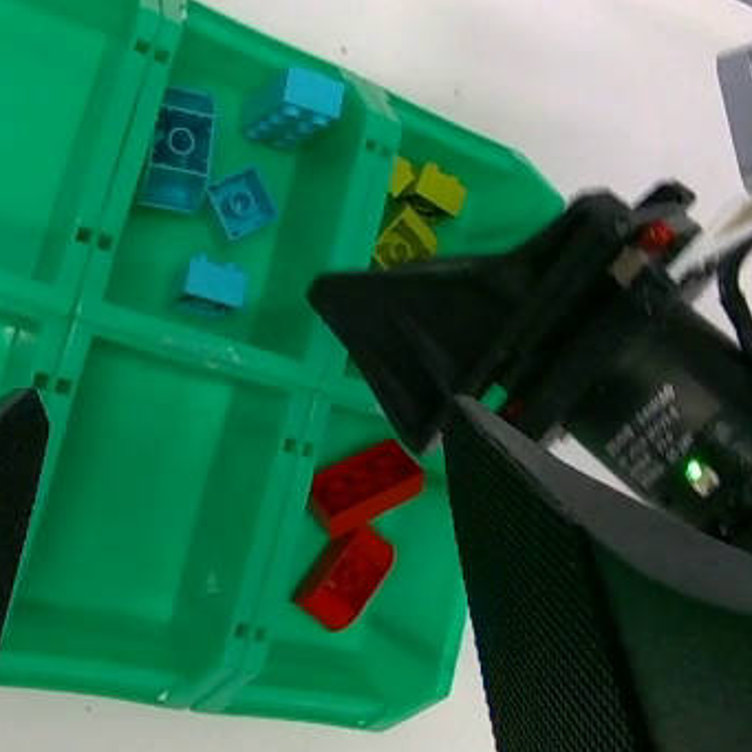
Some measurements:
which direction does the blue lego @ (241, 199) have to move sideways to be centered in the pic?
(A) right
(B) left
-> A
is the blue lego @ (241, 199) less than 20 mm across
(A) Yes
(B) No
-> B
